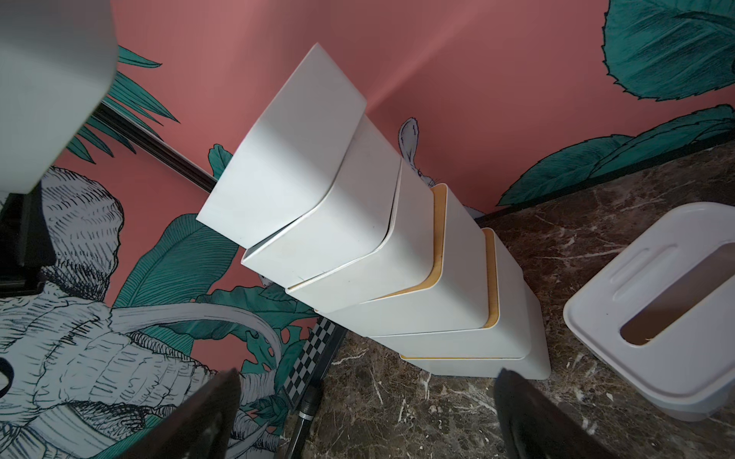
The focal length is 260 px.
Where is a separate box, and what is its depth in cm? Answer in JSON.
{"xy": [396, 266], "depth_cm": 22.6}
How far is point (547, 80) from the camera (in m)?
0.386
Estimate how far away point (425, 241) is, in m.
0.243
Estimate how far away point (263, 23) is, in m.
0.446
